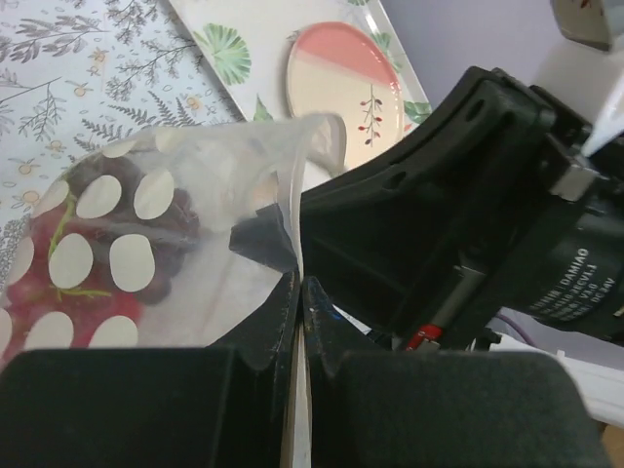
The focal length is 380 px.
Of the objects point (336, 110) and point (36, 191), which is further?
point (336, 110)

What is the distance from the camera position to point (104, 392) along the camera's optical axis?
1.23 inches

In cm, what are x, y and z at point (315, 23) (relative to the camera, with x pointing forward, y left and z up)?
(50.6, -1.5, 28.5)

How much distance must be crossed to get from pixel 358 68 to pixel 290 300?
0.498m

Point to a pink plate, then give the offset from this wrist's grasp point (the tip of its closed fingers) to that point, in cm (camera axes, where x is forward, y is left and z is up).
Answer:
(341, 83), offset (36.6, -5.2, 22.7)

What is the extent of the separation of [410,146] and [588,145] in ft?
0.180

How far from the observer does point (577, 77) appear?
11.6 centimetres

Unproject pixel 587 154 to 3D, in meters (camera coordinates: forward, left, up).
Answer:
(0.107, -0.080, 0.023)

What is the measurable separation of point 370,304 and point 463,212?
59 mm

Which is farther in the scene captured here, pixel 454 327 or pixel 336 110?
pixel 336 110

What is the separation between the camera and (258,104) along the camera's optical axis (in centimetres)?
45.3

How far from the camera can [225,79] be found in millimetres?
432

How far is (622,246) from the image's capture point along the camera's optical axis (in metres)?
0.127

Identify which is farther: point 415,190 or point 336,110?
point 336,110

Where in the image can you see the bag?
(146, 253)

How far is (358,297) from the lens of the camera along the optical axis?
6.48 inches

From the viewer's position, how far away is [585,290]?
129mm

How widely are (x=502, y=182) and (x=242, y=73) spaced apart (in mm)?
394

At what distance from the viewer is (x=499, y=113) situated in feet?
0.356
